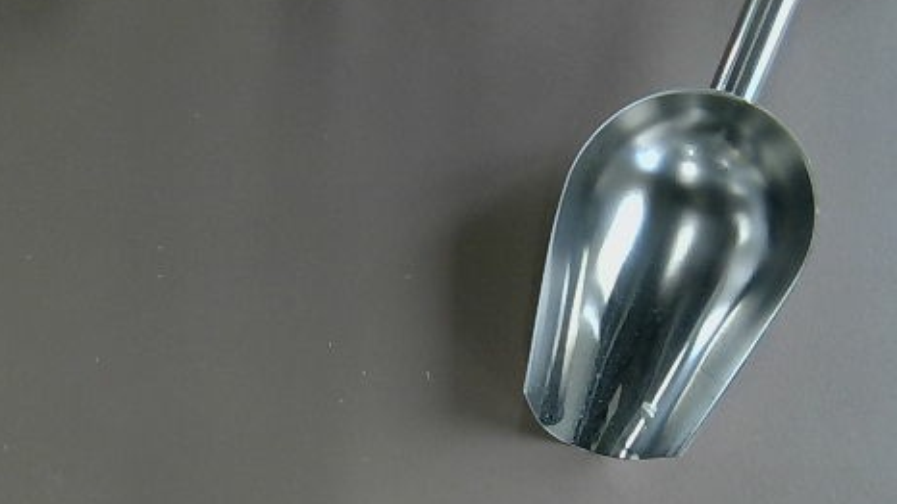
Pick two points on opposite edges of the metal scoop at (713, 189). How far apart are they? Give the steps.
Real span: about 9.1 cm
Edges: (577, 161), (814, 211)
Span in pixels = sqrt((814 - 577)^2 + (211 - 161)^2) = 242 px
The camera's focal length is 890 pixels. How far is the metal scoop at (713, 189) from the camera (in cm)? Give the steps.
Depth = focal length * real span / span in pixels = 890 * 9.1 / 242 = 33.5 cm
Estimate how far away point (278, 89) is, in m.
0.378
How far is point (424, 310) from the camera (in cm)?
37.7
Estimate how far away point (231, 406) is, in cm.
37.6
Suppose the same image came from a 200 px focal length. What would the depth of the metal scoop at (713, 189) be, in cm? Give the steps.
Depth = focal length * real span / span in pixels = 200 * 9.1 / 242 = 7.5 cm
